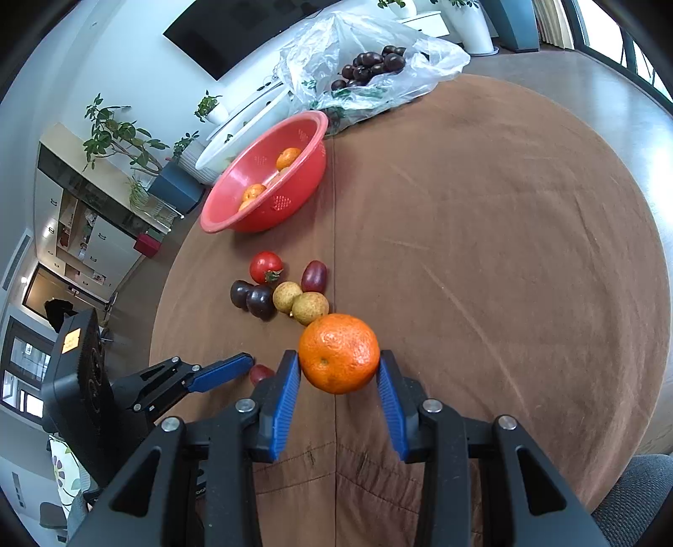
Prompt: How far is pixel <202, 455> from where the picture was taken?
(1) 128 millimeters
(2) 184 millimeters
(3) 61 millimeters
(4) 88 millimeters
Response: 3

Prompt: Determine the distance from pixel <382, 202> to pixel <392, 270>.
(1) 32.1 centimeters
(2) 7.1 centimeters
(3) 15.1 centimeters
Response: 2

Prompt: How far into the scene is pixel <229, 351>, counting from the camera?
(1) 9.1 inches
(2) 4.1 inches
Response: 1

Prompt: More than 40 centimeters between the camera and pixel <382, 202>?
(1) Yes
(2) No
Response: 2

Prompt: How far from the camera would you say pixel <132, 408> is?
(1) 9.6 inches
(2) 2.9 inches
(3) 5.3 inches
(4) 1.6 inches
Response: 3

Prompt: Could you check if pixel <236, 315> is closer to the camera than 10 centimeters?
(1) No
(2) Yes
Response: 1

